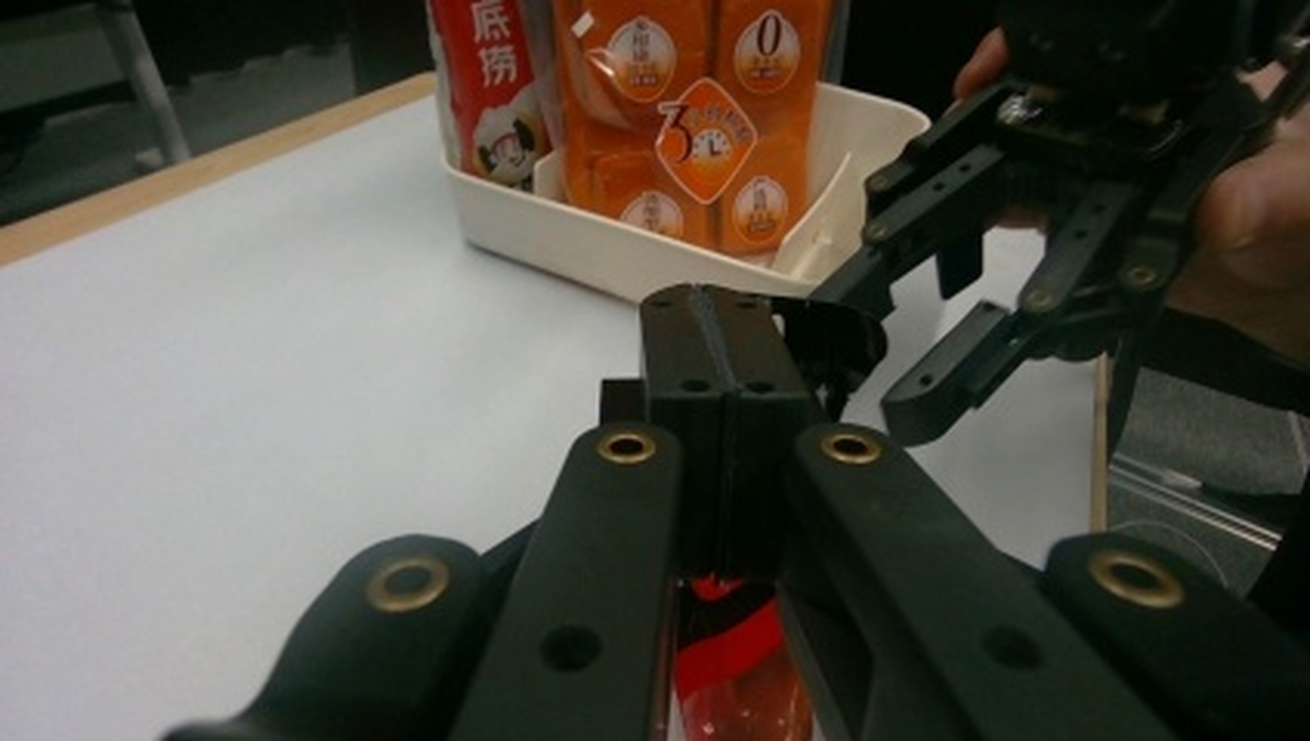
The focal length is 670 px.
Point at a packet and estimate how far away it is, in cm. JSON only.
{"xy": [492, 125], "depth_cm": 33.5}
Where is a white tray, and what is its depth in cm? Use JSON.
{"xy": [520, 223], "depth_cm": 34.6}
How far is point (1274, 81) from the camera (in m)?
0.18
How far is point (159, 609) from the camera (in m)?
0.22
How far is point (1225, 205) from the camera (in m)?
0.17
